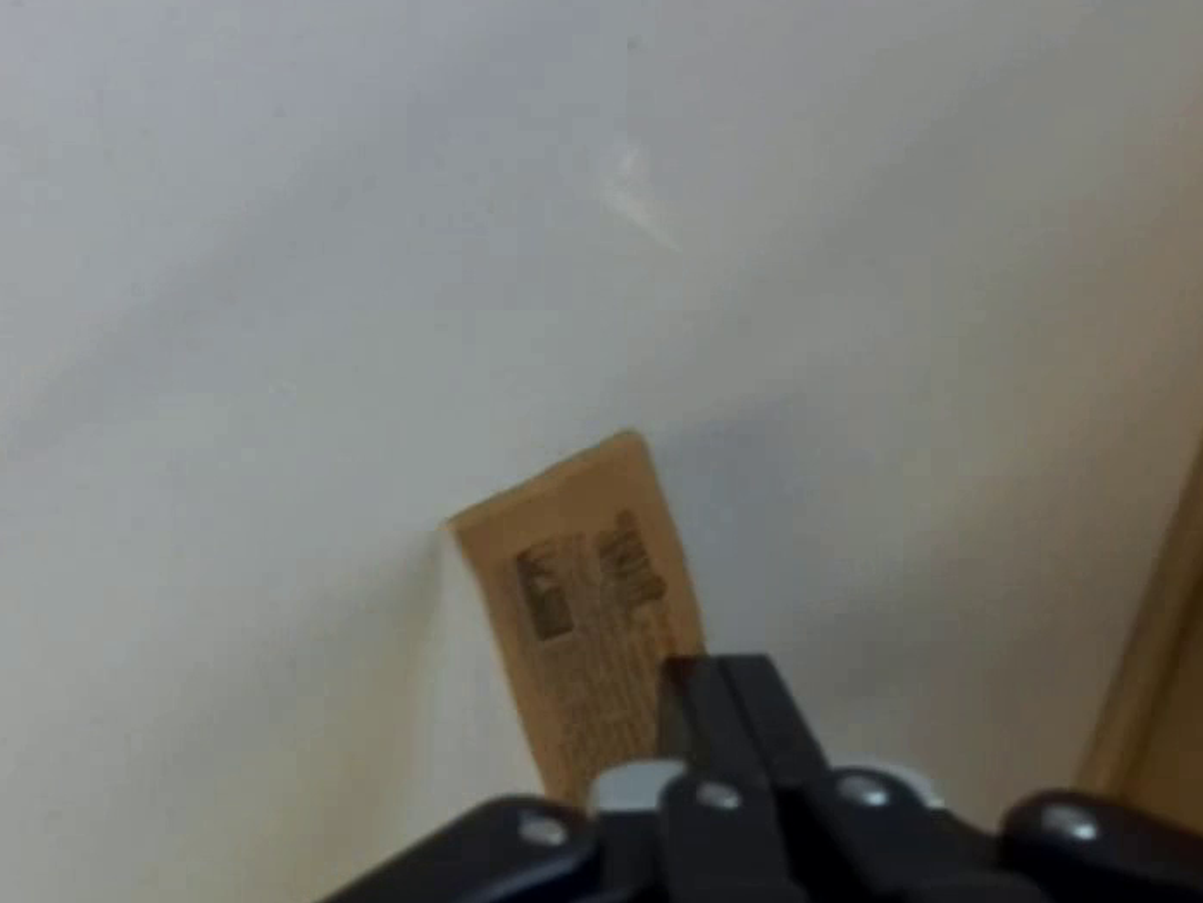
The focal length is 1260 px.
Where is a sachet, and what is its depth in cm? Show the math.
Location: (586, 598)
Edge pixels: (499, 655), (691, 584)
Size in pixels = √((691 - 499)² + (655 - 584)²) = 205 px
Physical size ≈ 3.1 cm
Depth = focal length × physical size / size in pixels = 1260 × 3.1 / 205 = 19.1 cm
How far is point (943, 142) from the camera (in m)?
0.211
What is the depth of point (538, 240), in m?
0.203
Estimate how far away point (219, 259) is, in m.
0.194
